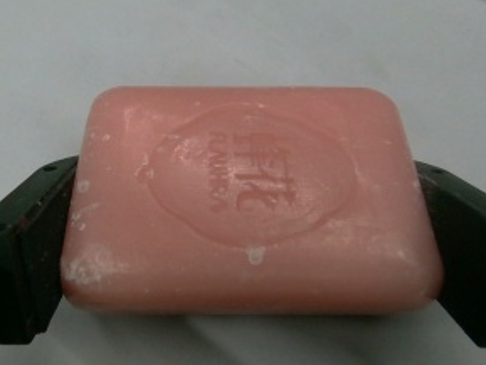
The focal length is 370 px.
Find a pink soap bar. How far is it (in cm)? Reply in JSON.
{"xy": [249, 211], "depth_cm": 7.1}
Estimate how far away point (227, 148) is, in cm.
7.8
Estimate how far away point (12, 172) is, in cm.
11.1
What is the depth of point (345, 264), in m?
0.067
